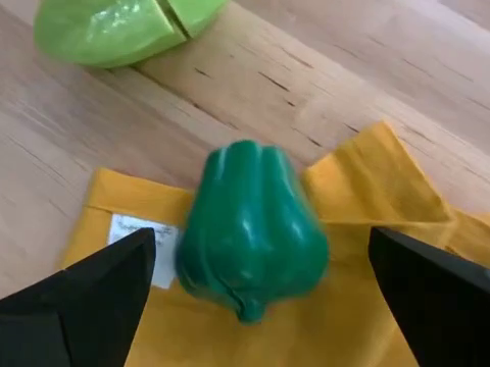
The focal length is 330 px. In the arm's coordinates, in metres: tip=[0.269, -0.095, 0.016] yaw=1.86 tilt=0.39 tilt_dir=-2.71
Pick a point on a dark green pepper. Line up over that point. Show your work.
Dark green pepper: at (251, 231)
Where the gripper would land: (266, 240)
Error right in the picture ≈ -0.005 m
Error up in the picture ≈ 0.004 m
Picture right, in the arm's axes = (cos(yaw), sin(yaw)) = (cos(1.86), sin(1.86)) = (-0.285, 0.958)
Picture up, in the arm's axes = (-sin(yaw), cos(yaw)) = (-0.958, -0.285)
Move = error right * picture right + error up * picture up = -0.005 * (-0.285, 0.958) + 0.004 * (-0.958, -0.285) = (-0.002, -0.006) m
Goal = tip + move = (0.269, -0.095) + (-0.002, -0.006) = (0.267, -0.101) m
Length of the move = sqrt((-0.002)^2 + (-0.006)^2) = 0.006 m
Lined up already (within 0.02 m)? 0.006 < 0.02, so yes
